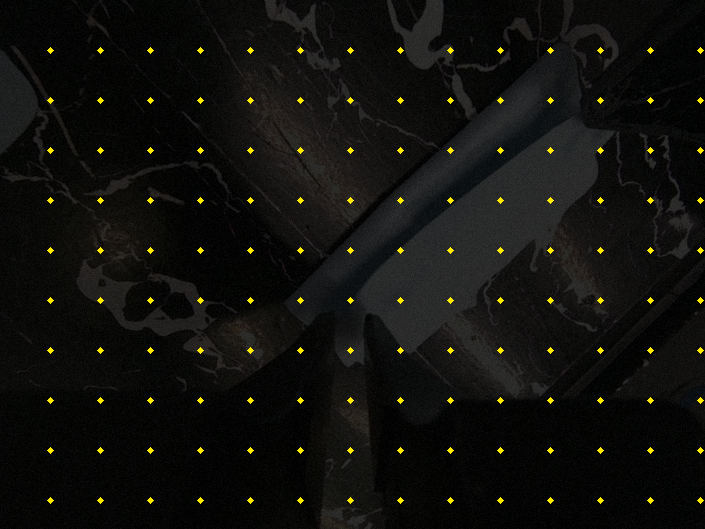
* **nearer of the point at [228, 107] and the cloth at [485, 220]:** The point at [228, 107].
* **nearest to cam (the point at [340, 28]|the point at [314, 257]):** The point at [340, 28].
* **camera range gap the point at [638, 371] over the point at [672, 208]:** 3.7 cm.
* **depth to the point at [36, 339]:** 13.5 cm.
